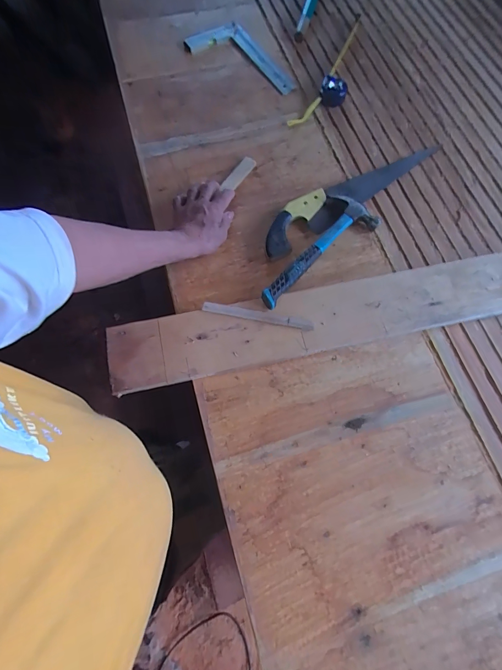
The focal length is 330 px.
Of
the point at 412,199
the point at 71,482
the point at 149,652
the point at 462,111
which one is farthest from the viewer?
the point at 149,652

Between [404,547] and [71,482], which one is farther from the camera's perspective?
[404,547]

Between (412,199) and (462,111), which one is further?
(462,111)

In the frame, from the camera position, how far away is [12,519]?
0.595 feet

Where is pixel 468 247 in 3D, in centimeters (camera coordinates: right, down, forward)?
(40.4, -16.3, 60.5)

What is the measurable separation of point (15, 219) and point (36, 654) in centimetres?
33.9

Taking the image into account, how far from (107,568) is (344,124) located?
0.829 metres

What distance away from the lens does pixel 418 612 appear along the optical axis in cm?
41.0

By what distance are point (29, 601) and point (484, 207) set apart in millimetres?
845

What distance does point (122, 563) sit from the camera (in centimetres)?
25.0

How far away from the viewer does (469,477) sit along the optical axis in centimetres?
46.6

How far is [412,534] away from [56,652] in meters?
0.430

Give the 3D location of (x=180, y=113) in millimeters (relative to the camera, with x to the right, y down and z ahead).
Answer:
(-153, -480, 705)

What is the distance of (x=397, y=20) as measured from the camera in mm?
852

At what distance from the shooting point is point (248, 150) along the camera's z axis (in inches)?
27.09

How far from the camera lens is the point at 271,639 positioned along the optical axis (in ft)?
1.302

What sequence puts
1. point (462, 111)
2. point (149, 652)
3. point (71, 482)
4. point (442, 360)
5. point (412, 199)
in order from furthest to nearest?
point (149, 652)
point (462, 111)
point (412, 199)
point (442, 360)
point (71, 482)

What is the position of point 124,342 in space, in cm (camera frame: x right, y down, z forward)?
(-19.7, 1.2, 50.6)

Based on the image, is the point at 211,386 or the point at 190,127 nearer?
the point at 211,386

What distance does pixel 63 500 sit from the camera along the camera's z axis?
0.731ft

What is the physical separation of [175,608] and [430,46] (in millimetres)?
1768

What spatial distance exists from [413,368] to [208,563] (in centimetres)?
101.4

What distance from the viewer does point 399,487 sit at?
1.506ft
